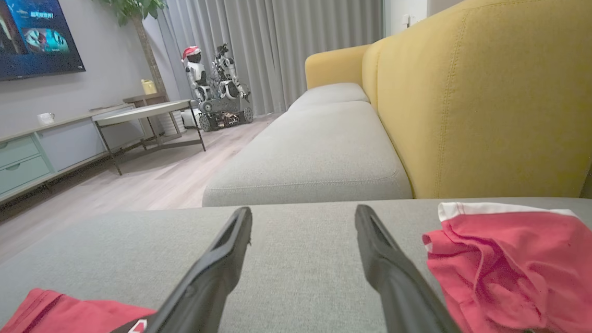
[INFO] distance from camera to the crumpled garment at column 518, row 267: 0.162 m
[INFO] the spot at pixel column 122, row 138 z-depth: 2.529 m
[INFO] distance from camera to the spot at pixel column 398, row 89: 0.822 m
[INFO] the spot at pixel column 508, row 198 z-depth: 0.414 m
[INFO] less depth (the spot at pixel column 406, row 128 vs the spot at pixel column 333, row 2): The spot at pixel column 406, row 128
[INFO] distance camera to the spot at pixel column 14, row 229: 1.481 m
